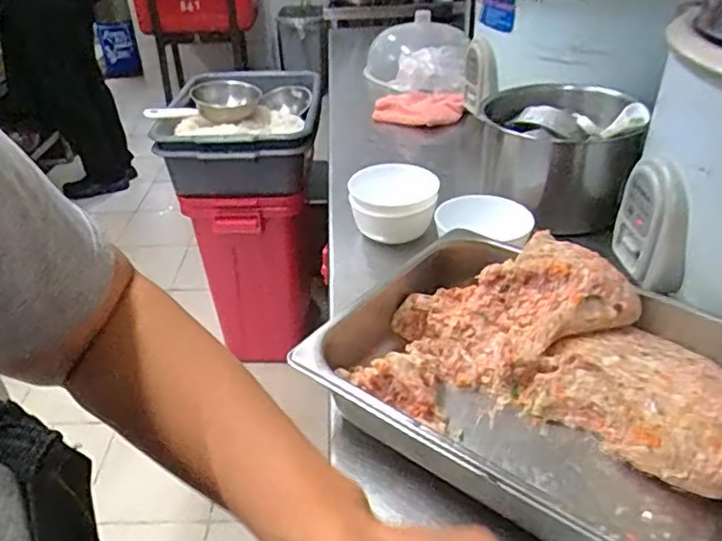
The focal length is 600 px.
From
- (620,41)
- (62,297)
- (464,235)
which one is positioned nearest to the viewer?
(62,297)

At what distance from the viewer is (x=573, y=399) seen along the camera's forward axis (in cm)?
48.1

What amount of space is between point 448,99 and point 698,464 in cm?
81.2

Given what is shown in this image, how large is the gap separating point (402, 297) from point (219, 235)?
102.4 cm

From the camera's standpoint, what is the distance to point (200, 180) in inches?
57.08

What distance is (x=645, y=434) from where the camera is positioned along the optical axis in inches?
17.34

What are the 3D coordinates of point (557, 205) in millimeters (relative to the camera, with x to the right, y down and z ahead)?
(246, -82, 762)

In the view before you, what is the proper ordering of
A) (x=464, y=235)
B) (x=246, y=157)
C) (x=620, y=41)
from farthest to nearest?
(x=246, y=157) → (x=620, y=41) → (x=464, y=235)

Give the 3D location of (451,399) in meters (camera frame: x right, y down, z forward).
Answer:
(0.078, 0.110, 0.519)

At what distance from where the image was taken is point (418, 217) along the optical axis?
692 mm

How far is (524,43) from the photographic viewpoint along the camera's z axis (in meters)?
0.874

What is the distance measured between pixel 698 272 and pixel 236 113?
1178 millimetres

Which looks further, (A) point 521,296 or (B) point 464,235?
(B) point 464,235

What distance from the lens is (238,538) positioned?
4.387 feet

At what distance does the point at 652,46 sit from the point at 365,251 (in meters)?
0.999

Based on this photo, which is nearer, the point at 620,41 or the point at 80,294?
the point at 80,294

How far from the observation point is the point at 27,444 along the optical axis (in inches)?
7.26

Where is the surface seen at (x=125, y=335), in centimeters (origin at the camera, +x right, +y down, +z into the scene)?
(-13.4, 3.7, 33.6)

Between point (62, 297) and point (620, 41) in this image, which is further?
point (620, 41)

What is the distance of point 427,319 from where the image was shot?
0.568 meters

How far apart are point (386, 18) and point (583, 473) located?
170.4 cm

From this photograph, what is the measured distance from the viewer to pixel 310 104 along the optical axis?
1794 mm

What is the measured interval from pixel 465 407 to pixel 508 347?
62 millimetres
